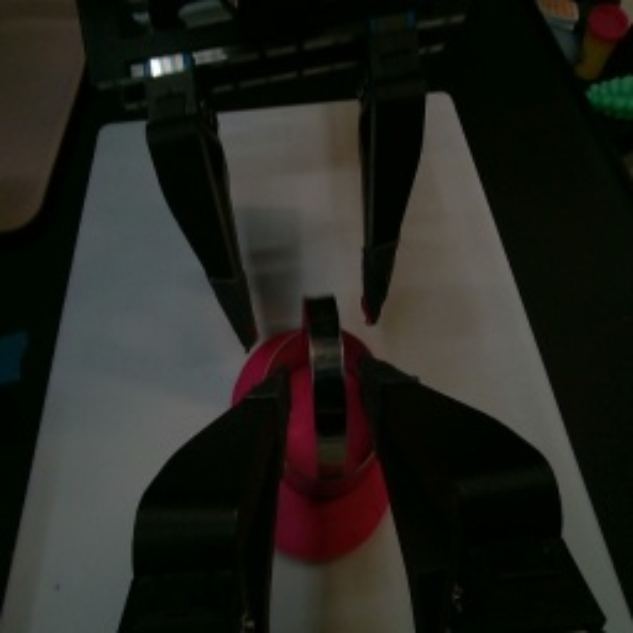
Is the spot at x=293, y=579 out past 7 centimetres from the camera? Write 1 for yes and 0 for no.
1
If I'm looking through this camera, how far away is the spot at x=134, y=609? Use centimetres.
Approx. 6.6 centimetres.
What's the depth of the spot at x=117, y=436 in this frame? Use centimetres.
Approx. 18.8 centimetres.
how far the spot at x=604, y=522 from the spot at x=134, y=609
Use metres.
Approx. 0.202 metres.
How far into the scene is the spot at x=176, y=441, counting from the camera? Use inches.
Approx. 7.4 inches.
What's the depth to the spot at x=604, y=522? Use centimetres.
Approx. 17.8 centimetres.
